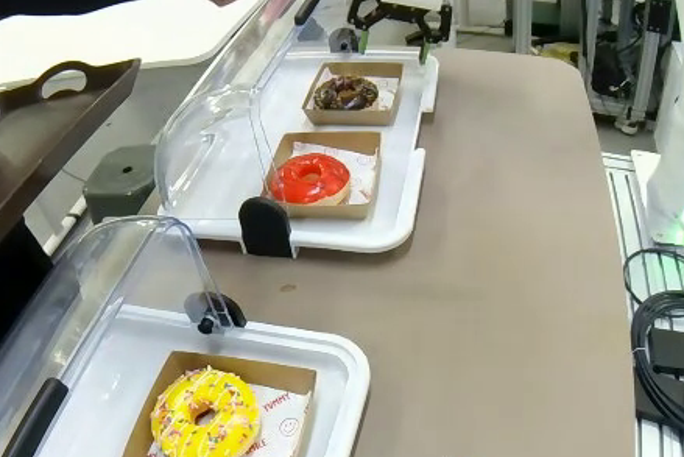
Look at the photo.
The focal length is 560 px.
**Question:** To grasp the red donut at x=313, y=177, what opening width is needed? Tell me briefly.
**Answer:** 86 mm

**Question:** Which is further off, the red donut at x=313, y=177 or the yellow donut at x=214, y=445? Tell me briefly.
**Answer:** That's the red donut.

